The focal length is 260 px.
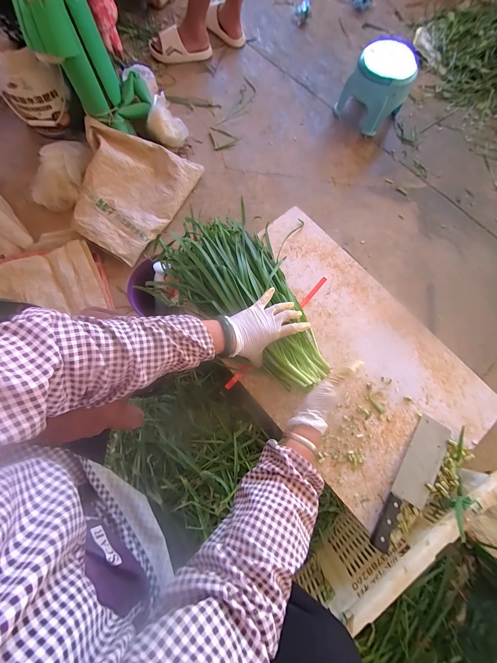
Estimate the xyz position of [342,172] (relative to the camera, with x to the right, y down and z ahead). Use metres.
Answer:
(0.417, -0.706, 1.146)

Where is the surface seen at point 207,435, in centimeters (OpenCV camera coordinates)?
(-9.0, 22.4, 55.9)

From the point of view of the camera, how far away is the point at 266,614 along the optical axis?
0.262 meters

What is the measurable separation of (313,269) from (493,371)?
802 millimetres

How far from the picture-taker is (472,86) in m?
1.301

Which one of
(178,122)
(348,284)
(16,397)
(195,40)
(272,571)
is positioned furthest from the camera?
(195,40)

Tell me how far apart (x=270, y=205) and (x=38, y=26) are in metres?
0.801

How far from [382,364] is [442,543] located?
0.322m

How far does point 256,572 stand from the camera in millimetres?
283

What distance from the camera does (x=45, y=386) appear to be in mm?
250

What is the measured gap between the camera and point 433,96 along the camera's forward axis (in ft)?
4.283

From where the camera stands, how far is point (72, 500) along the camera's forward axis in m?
0.248

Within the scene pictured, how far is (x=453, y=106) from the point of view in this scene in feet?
4.236

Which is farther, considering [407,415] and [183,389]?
[183,389]

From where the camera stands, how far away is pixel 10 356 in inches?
9.67

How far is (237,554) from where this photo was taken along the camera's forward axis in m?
0.301

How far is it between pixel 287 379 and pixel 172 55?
1707 millimetres

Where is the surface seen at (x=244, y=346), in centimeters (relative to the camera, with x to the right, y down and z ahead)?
(-0.7, 2.6, 45.0)

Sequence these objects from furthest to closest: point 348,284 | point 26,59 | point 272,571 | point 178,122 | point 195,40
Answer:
1. point 195,40
2. point 178,122
3. point 26,59
4. point 348,284
5. point 272,571

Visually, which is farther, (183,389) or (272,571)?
(183,389)

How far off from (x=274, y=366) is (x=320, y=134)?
128.3cm

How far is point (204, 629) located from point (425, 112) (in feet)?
6.337
